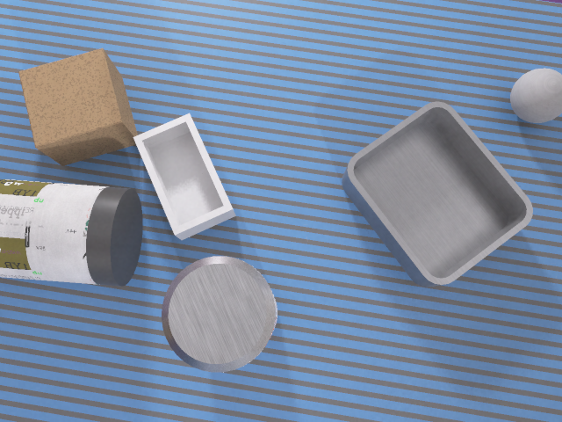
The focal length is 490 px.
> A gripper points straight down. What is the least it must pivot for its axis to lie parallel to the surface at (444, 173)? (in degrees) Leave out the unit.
90
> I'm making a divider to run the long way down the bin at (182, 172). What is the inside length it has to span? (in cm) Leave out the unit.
6.9
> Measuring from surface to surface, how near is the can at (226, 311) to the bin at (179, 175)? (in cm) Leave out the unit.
4.0
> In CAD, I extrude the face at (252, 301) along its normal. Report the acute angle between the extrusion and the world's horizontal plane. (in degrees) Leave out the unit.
90
